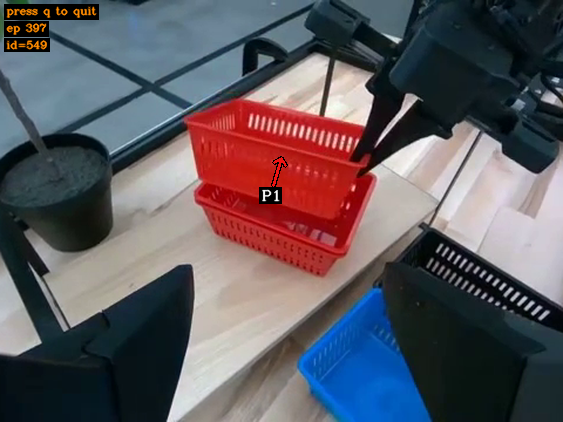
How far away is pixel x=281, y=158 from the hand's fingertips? 8.7 inches.
